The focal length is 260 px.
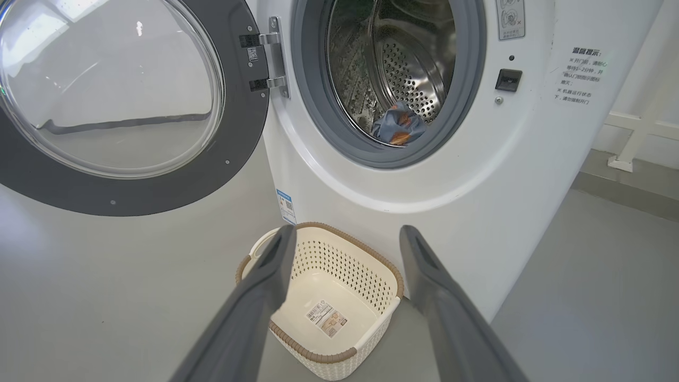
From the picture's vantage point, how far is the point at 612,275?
575 millimetres

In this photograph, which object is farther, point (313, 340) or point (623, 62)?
point (313, 340)

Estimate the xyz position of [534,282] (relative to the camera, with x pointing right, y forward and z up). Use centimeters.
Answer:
(43.7, 56.8, -20.6)

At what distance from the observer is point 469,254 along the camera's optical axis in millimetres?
378

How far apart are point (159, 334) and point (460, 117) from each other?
66.1 centimetres

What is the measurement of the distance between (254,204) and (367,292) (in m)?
0.50

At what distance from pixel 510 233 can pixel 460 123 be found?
0.15 metres

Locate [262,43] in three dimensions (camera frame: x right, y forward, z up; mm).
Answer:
(-128, 444, 251)

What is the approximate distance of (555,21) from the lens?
209mm

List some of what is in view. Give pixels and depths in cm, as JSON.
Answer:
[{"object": "steel drum", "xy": [403, 64], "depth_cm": 67.0}, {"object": "clothes", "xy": [398, 124], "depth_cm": 50.5}, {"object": "hinge", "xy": [272, 58], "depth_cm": 46.4}]

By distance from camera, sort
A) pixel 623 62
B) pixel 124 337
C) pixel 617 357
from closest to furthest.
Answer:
pixel 623 62 < pixel 617 357 < pixel 124 337

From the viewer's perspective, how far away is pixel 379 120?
52.4 centimetres

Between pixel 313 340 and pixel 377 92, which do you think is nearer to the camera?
pixel 313 340

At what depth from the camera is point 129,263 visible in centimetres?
67.7

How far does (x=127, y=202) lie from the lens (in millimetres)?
428

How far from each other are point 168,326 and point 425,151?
0.60 metres

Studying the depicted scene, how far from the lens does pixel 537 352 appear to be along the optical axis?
0.45 metres

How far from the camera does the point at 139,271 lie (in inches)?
25.73
